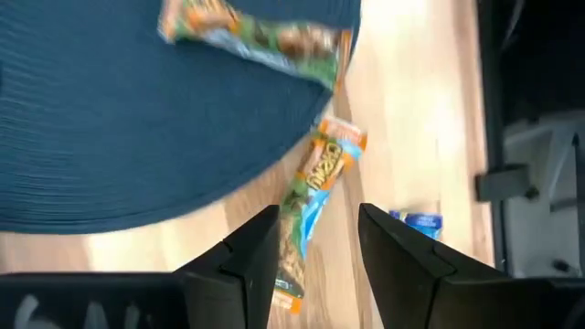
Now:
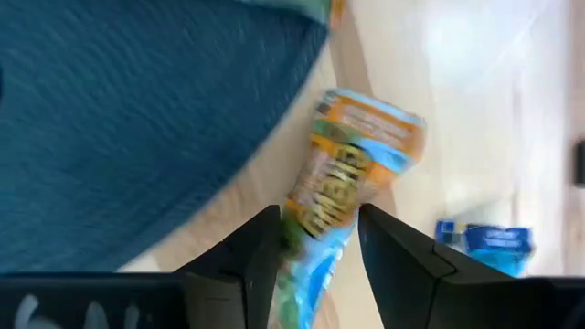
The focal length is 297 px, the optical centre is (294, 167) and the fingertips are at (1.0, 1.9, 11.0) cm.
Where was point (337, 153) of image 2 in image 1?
[327, 147]
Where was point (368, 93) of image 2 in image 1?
[348, 119]
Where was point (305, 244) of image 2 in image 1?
[309, 192]
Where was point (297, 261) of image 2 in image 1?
[305, 202]
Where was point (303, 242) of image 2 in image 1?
[308, 191]
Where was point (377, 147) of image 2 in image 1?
[345, 144]
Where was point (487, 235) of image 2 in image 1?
[418, 219]
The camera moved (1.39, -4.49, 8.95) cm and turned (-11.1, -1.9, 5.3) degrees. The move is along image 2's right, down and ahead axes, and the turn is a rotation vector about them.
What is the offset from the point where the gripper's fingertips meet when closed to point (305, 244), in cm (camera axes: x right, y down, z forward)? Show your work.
Same point in image 1: (309, 192)
Lens distortion: small
Corrected for the turn = (309, 192) rotated by (11.1, 1.9, -5.3) degrees = (319, 132)
Disparity in y = 132 - 244 = -112 px
Pixels from centre = 132 - 167 = -35 px
Depth = (focal length · move down - pixels from centre · move ahead) / disparity = (297 · (-4.49) - (-35) · 8.95) / (-112) = (-1333.53 - (-313.25)) / (-112) = -1020.28 / (-112) = 9.1 cm
Right of the camera = (x - centre x) · depth / focal length = (305 - 294) · 9.1 / 297 = 0.3 cm
Down from the camera = (y - centre y) · depth / focal length = (244 - 167) · 9.1 / 297 = 2.4 cm
From the fingertips = (right, down, depth) - fingertips = (0.3, 2.4, 9.1) - (1.0, 1.9, 11.0) = (-0.7, 0.5, -1.9) cm
Between the fingers? yes
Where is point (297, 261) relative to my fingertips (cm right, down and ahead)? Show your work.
Same point in image 1: (305, 202)
Lens distortion: small
Corrected for the turn = (305, 202) rotated by (11.1, 1.9, -5.3) degrees = (315, 143)
Disparity in y = 143 - 261 = -118 px
Pixels from centre = 143 - 167 = -24 px
Depth = (focal length · move down - pixels from centre · move ahead) / disparity = (297 · (-4.49) - (-24) · 8.95) / (-118) = (-1333.53 - (-214.8)) / (-118) = -1118.73 / (-118) = 9.5 cm
Right of the camera = (x - centre x) · depth / focal length = (297 - 294) · 9.5 / 297 = 0.1 cm
Down from the camera = (y - centre y) · depth / focal length = (261 - 167) · 9.5 / 297 = 3.0 cm
From the fingertips = (right, down, depth) - fingertips = (0.1, 3.0, 9.5) - (1.0, 1.9, 11.0) = (-0.9, 1.1, -1.5) cm
Between the fingers? yes
